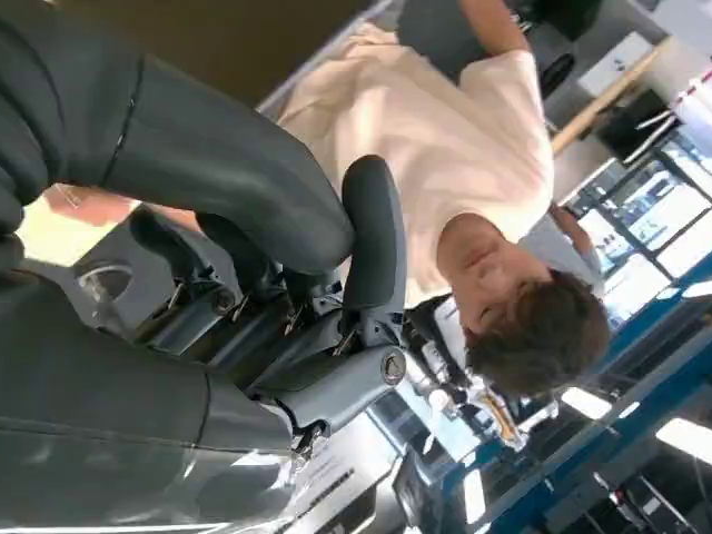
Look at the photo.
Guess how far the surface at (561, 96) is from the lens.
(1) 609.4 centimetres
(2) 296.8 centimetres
2
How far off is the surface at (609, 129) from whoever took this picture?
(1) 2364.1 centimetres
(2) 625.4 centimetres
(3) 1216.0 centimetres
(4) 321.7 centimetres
4
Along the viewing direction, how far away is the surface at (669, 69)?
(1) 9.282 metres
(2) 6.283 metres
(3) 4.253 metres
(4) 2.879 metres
4
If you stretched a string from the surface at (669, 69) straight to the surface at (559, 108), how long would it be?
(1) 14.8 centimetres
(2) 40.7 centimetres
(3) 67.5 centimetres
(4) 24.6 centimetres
3
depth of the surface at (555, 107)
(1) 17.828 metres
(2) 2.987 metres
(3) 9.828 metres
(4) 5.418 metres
2
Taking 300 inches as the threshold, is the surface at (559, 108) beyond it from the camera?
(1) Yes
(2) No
2
